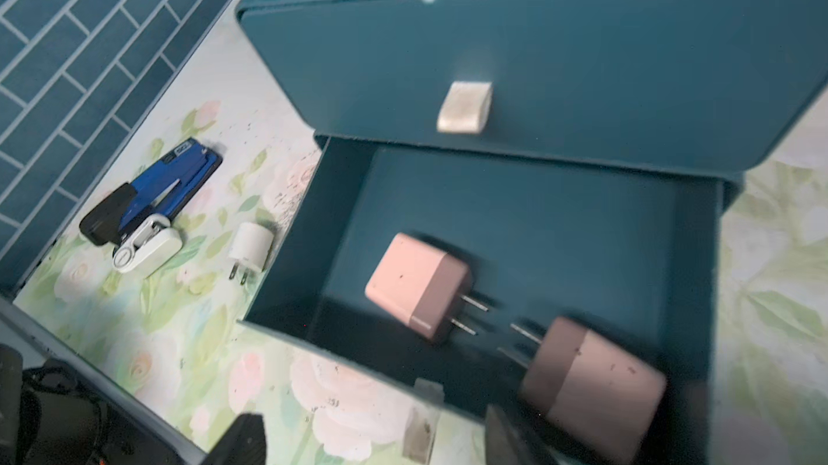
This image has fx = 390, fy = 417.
**Question:** Moving straight at a fixed speed, which of the pink plug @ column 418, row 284 or the stapler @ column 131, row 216 would take the camera more seconds to touch?
**Answer:** the stapler

**Question:** To slide the stapler away from the centre of the photo, which side of it should you push on, left or right?
**Answer:** right

**Question:** Lowering the maximum range of a depth filter until one of the pink plug or the stapler is dropped, which goes first?
**Answer:** the stapler

**Question:** To tow the stapler farther from the pink plug, which way should the robot drag it, right or left?
**Answer:** left

